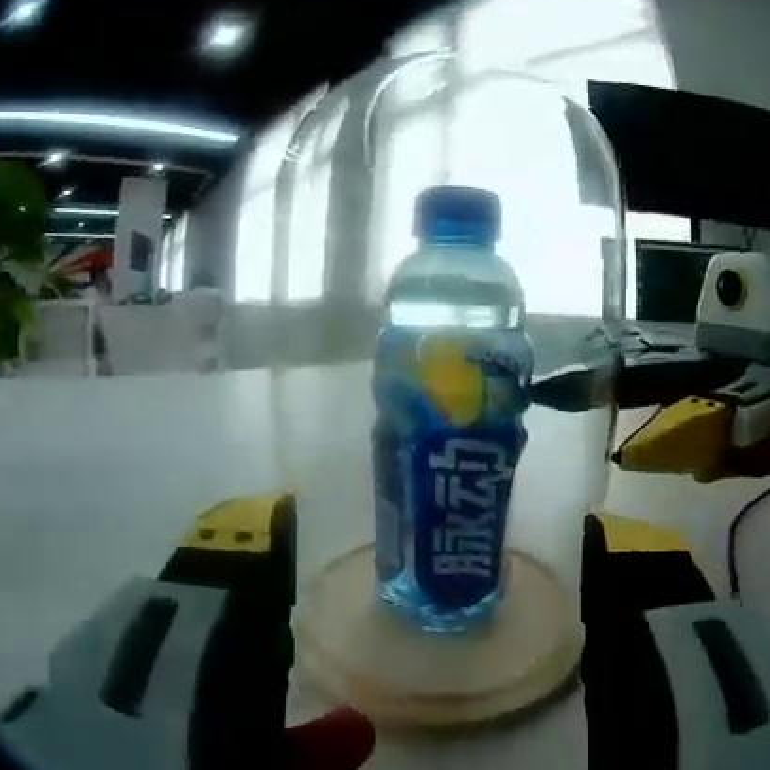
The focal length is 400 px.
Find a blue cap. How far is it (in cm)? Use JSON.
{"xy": [451, 212], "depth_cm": 15.4}
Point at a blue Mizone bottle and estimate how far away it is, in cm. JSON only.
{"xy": [456, 354], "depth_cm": 14.4}
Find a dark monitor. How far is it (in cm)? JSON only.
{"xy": [704, 159], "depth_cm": 84.6}
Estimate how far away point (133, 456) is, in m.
0.343
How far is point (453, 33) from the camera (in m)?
1.895
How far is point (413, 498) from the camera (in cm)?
14.8
